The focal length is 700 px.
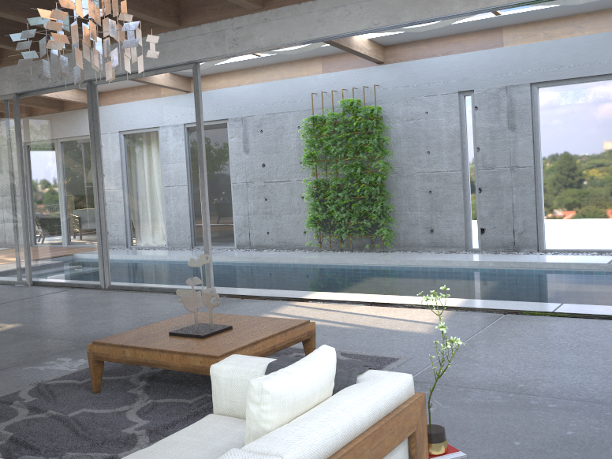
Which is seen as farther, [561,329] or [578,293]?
[578,293]

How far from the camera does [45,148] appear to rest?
9.70 metres

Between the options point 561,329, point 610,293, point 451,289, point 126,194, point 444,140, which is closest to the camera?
point 561,329

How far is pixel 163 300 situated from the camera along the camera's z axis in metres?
8.15

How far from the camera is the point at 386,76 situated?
1131cm

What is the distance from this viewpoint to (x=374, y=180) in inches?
454

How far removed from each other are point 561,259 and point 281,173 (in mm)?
5199

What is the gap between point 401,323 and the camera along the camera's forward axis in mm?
6177

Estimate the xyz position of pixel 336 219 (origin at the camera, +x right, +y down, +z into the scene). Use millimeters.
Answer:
(513, -168, 11816)

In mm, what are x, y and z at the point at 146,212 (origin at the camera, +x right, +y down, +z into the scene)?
(-2001, -214, 8764)

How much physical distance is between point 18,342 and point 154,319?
1281 millimetres

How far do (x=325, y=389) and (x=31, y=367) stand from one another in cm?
354

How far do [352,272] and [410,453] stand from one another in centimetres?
705

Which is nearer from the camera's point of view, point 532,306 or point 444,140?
point 532,306

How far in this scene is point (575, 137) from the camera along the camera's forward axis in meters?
9.92

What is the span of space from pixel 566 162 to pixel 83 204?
678 centimetres

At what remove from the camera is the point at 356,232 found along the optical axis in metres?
11.7

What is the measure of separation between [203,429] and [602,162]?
8382 mm

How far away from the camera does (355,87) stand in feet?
37.8

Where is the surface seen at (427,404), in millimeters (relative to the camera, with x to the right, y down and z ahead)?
(545, 784, 3158)

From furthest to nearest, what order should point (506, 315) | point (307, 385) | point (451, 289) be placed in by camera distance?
point (451, 289) > point (506, 315) > point (307, 385)

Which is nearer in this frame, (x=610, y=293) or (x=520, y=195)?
(x=610, y=293)

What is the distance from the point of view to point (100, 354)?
4.52 meters
